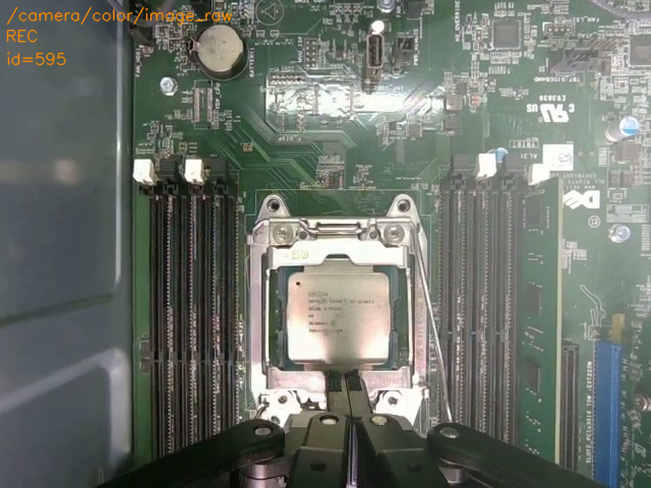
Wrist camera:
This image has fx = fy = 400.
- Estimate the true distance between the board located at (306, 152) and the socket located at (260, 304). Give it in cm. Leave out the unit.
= 6.9
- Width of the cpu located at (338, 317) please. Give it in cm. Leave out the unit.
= 4.3
